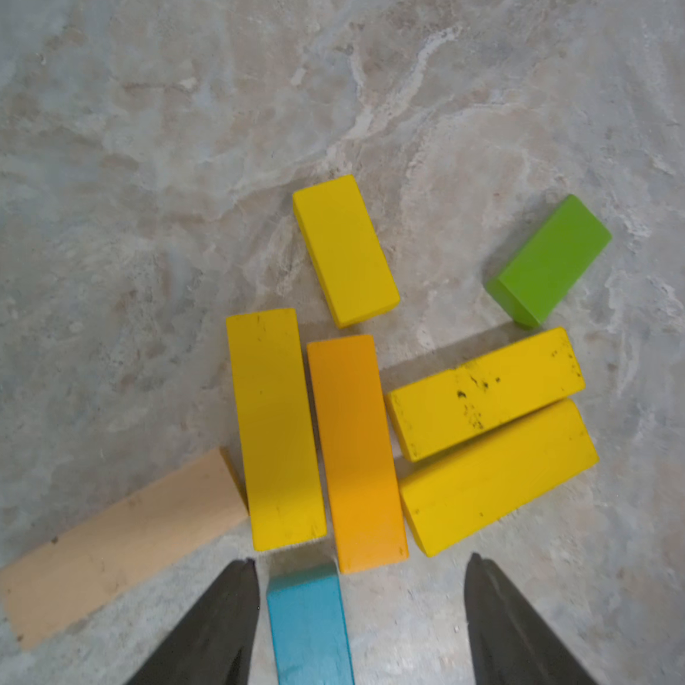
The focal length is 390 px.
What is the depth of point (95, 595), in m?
0.149
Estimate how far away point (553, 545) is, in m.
0.182
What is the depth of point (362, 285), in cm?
18.1
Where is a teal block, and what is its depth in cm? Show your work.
Pixel: (309, 627)
Edge pixels: (272, 634), (345, 623)
Size in pixels = √((345 − 272)² + (634 − 623)²) = 74 px
True size ≈ 2.9 cm
Depth = focal length × true size / size in pixels = 390 × 2.9 / 74 = 15.3 cm
